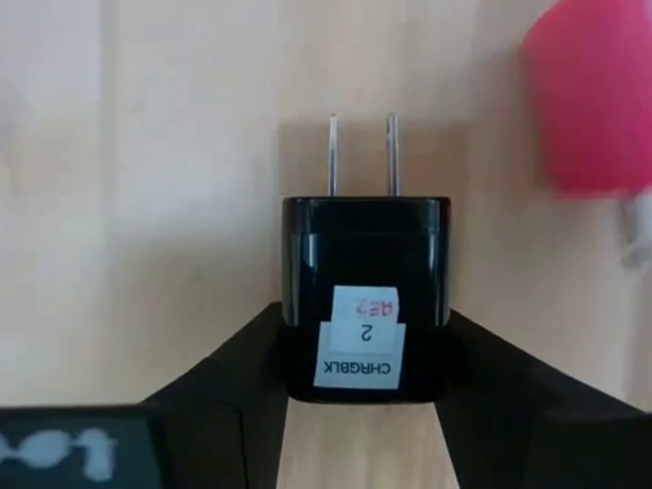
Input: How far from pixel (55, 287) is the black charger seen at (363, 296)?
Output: Around 3.3 inches.
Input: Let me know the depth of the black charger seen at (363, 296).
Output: Maybe 3.3 inches.
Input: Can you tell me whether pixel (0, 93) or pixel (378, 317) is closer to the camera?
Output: Pixel (378, 317) sits closer.
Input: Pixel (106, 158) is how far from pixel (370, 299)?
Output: Around 3.0 inches.
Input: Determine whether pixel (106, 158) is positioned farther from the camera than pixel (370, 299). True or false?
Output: True.
